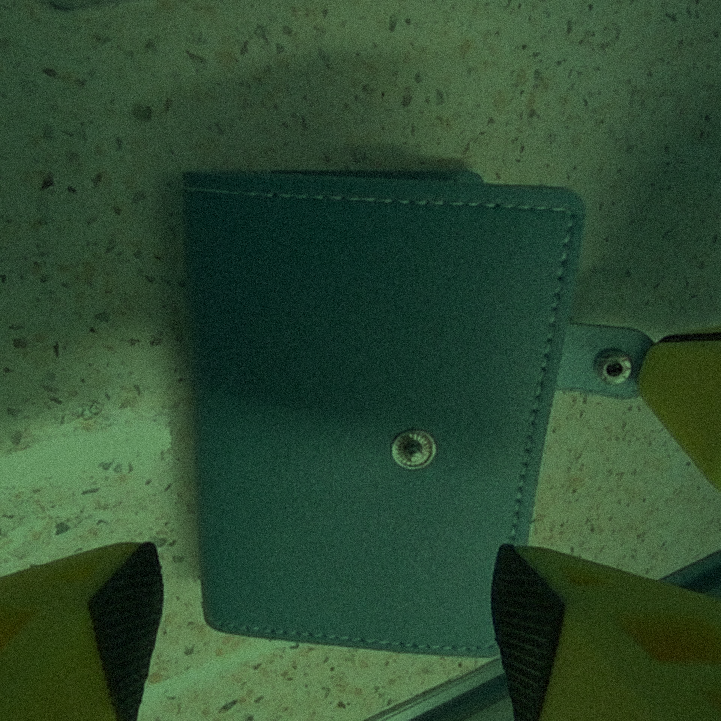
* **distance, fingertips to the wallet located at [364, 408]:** 1.5 inches
